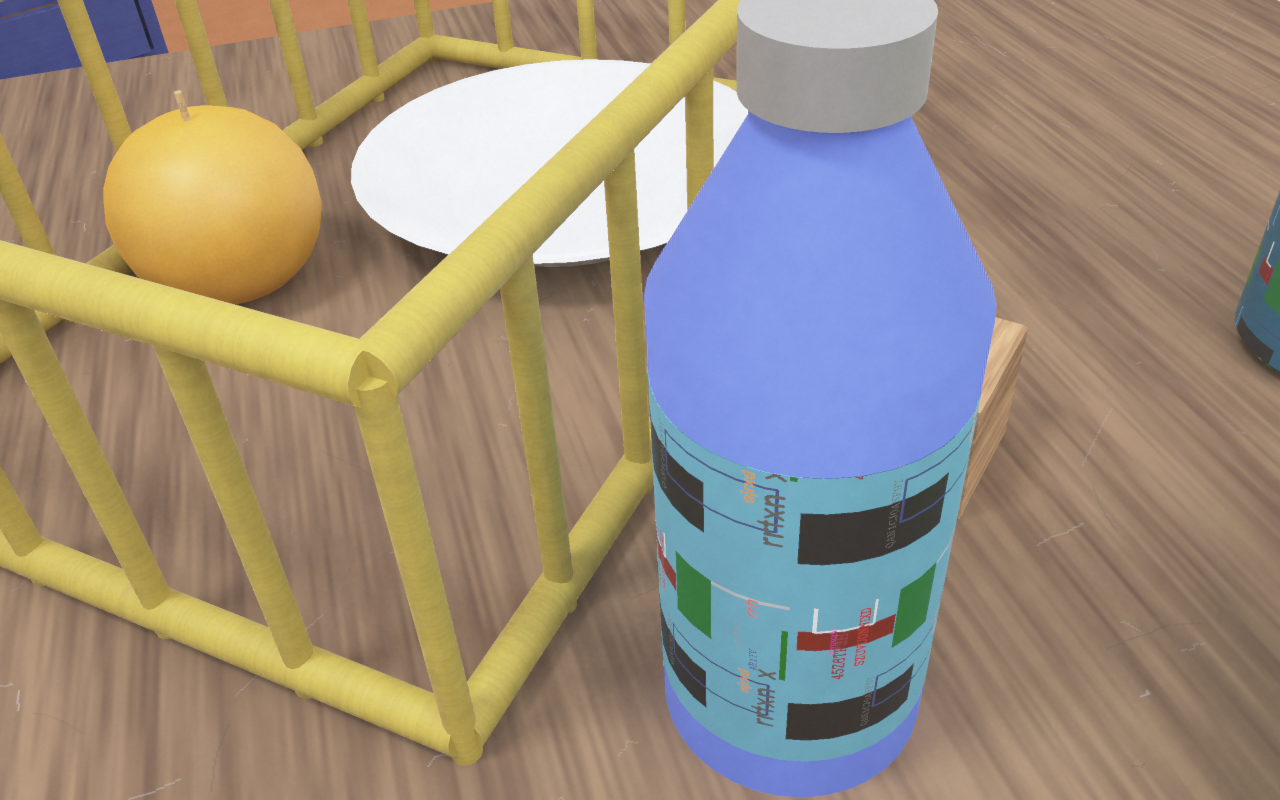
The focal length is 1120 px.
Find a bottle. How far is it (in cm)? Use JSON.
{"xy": [813, 404], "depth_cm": 17.9}
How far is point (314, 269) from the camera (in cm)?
43.4
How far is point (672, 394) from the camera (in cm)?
19.7
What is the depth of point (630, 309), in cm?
28.8
